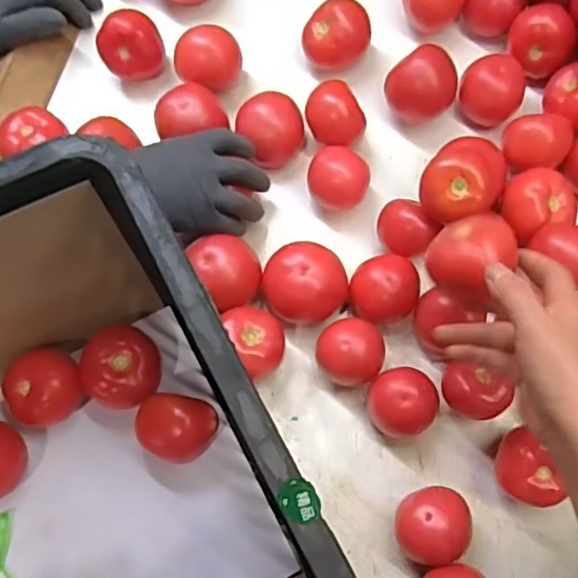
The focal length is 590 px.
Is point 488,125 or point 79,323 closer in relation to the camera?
point 79,323

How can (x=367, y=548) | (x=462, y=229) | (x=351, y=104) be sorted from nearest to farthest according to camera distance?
(x=462, y=229) → (x=367, y=548) → (x=351, y=104)

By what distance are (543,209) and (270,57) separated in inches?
12.86

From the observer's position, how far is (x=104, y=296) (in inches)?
20.73

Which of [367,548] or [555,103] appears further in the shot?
[555,103]

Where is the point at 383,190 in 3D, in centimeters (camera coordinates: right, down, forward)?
(9.8, -9.9, 62.0)

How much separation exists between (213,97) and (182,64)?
46 millimetres

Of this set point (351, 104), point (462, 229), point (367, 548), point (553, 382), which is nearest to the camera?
point (553, 382)

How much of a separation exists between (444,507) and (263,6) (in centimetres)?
55.5

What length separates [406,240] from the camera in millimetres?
558

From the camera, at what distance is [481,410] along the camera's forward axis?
514 mm

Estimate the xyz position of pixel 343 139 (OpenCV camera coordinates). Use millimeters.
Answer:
(55, -145, 600)

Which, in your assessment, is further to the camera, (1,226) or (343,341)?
(343,341)

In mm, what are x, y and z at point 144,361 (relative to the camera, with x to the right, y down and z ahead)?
(-126, 65, 523)

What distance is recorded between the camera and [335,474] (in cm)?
54.4

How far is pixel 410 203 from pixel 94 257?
0.280 metres

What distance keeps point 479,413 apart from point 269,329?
20.3 cm

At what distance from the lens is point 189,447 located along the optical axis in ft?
1.614

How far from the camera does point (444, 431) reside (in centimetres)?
54.8

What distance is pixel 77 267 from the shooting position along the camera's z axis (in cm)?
46.6

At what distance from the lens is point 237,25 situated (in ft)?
2.229

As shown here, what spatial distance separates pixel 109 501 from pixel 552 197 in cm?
48.8

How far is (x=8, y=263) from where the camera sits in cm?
41.3
